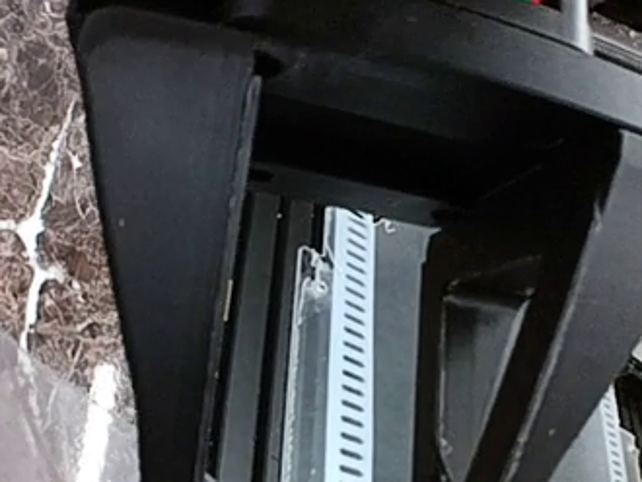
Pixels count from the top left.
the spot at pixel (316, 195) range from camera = 13.4 centimeters
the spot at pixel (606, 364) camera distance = 8.6 centimeters
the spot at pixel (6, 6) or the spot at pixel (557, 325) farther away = the spot at pixel (6, 6)
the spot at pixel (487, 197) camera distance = 11.9 centimeters
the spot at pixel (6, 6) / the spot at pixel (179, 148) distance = 39.0 centimeters
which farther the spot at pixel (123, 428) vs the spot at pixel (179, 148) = the spot at pixel (123, 428)
